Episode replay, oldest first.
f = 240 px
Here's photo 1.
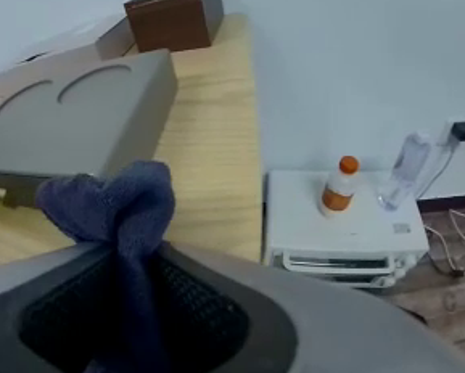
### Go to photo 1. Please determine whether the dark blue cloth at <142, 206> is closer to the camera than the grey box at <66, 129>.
yes

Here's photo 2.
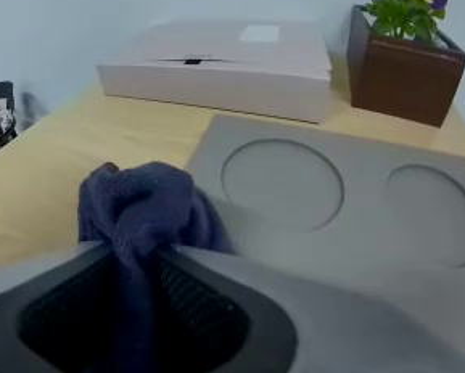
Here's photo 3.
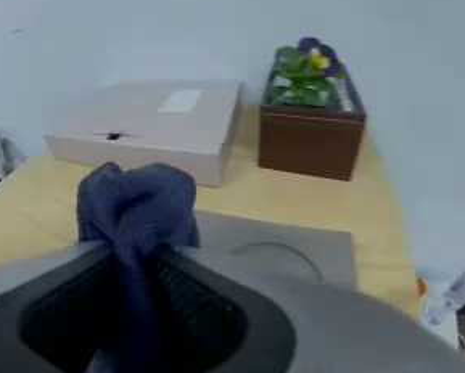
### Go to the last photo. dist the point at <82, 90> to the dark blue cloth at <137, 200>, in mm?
Straight-line distance, the point at <82, 90> to the dark blue cloth at <137, 200>: 641 millimeters.

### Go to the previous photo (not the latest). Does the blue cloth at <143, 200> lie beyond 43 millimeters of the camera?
yes

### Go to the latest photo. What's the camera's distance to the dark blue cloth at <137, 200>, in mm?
The camera's distance to the dark blue cloth at <137, 200> comes out to 100 millimeters.

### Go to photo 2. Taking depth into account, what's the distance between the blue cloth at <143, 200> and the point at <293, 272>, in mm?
The 3D distance between the blue cloth at <143, 200> and the point at <293, 272> comes to 84 millimeters.

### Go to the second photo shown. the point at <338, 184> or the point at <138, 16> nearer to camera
Of the point at <338, 184> and the point at <138, 16>, nearest the camera position is the point at <338, 184>.

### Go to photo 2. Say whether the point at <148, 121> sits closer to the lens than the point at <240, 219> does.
no

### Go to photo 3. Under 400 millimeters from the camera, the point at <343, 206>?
yes

